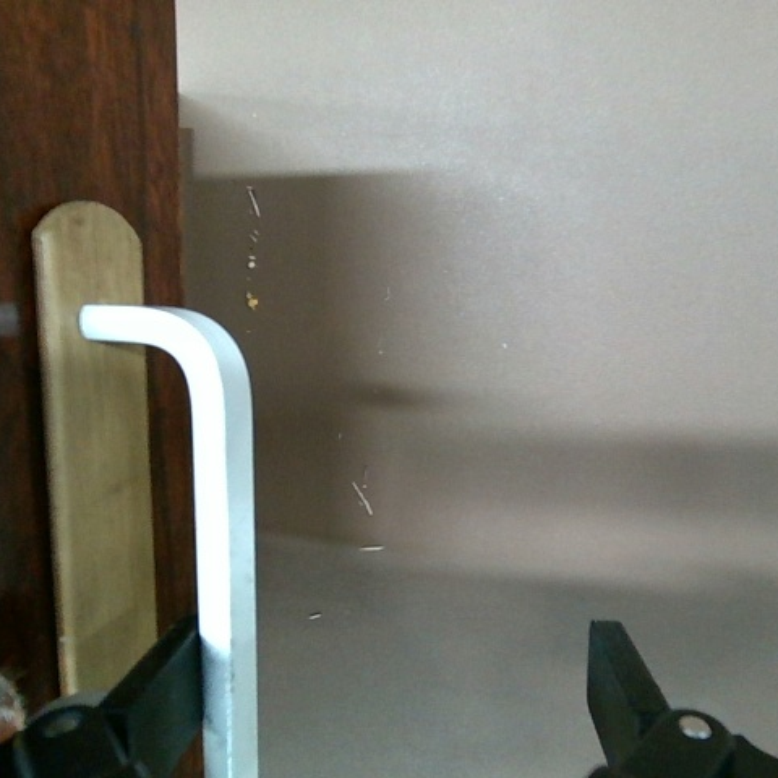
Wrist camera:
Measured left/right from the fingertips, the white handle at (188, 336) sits 4.2 centimeters to the left.
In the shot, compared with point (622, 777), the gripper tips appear higher.
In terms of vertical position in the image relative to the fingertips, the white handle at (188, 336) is further up.
